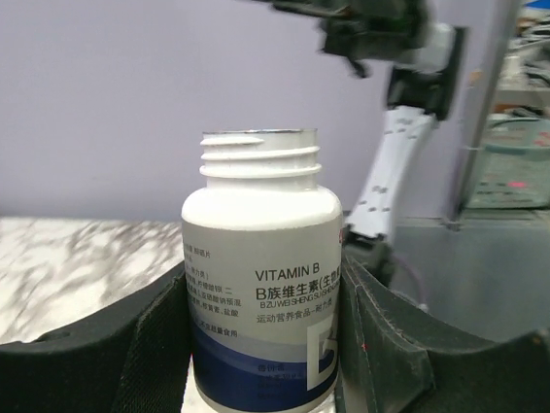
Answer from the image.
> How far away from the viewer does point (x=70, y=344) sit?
~6.6 cm
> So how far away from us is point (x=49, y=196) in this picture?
~85.6 cm
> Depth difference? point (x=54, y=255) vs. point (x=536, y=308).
~11.5 cm
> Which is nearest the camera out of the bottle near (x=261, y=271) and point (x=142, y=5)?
the bottle near (x=261, y=271)
